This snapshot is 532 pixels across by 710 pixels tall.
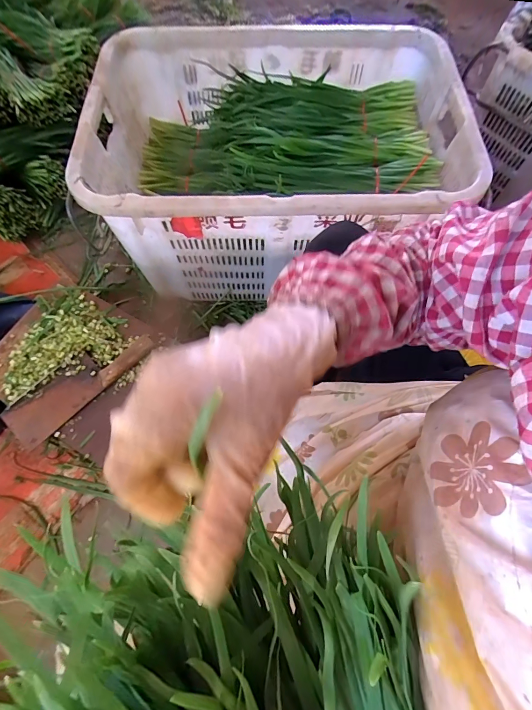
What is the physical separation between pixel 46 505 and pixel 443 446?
774 mm

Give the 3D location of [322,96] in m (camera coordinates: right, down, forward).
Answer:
(0.115, -0.525, 0.689)

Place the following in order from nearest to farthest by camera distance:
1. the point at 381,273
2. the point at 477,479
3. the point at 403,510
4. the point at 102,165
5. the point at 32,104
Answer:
1. the point at 477,479
2. the point at 381,273
3. the point at 403,510
4. the point at 102,165
5. the point at 32,104

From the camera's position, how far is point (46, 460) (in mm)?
717

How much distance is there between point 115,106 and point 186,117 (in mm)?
193

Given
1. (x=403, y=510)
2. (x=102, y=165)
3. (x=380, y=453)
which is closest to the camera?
(x=403, y=510)

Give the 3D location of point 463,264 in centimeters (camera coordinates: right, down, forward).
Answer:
(12.6, -5.7, 21.5)

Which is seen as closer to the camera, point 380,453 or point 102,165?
point 380,453

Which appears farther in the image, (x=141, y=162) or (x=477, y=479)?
(x=141, y=162)

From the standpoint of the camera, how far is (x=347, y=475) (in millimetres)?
359

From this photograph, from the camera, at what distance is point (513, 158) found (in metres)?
0.758

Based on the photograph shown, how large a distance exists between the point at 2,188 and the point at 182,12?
1.025m

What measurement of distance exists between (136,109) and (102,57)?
4.87 inches

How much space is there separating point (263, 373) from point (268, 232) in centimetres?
48.1

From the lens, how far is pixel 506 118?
27.87 inches

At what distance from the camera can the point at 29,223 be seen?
879 millimetres

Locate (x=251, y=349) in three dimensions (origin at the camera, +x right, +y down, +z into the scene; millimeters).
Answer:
(-7, -3, 171)

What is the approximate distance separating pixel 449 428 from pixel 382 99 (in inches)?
29.35

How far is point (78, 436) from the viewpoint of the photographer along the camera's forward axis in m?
0.617

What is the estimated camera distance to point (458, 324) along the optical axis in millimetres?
251

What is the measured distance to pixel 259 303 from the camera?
83.4cm

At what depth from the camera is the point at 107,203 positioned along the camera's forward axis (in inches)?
20.01

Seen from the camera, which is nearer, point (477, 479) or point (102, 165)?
point (477, 479)
